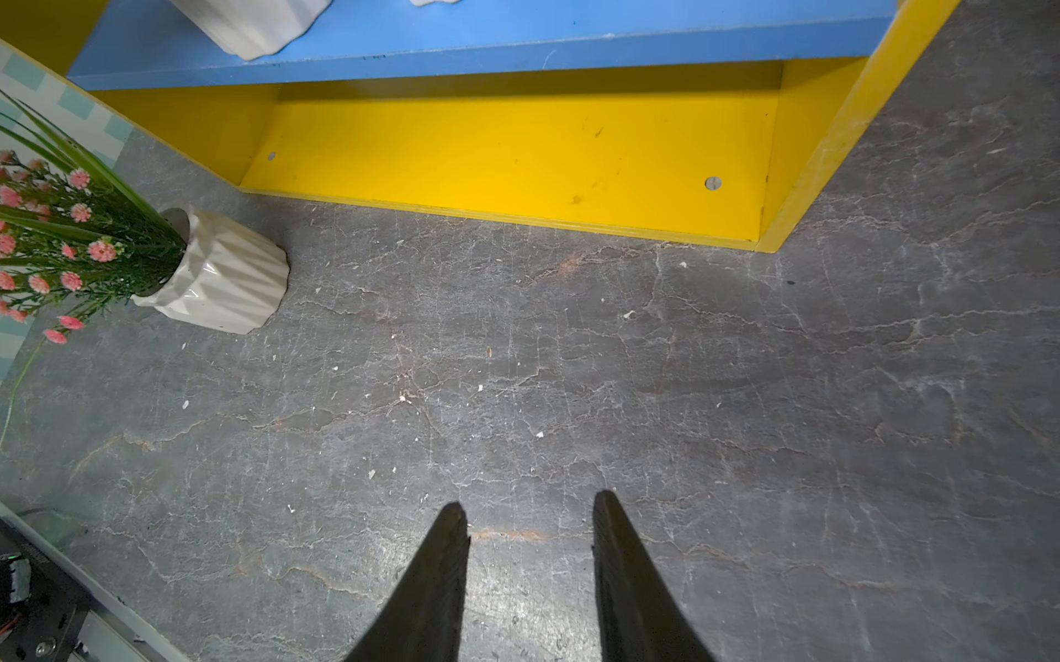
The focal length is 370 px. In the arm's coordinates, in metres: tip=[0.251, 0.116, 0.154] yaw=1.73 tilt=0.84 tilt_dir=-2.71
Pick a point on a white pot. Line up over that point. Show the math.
White pot: at (226, 286)
Going straight down, the gripper lands at: (592, 492)
Error right in the image ~ -0.282 m
Error up in the image ~ 0.142 m
Image right, in the arm's axes = (cos(yaw), sin(yaw)) = (cos(1.73), sin(1.73)) = (-0.159, 0.987)
Image up, in the arm's axes = (-sin(yaw), cos(yaw)) = (-0.987, -0.159)
Move = error right * image right + error up * image up = -0.282 * (-0.159, 0.987) + 0.142 * (-0.987, -0.159) = (-0.095, -0.301) m
Target = tip + move = (0.251, 0.116) + (-0.095, -0.301) = (0.156, -0.185) m
Length of the move = sqrt((-0.095)**2 + (-0.301)**2) = 0.316 m
Lined up already (within 0.02 m)? 0.316 >= 0.02, so no
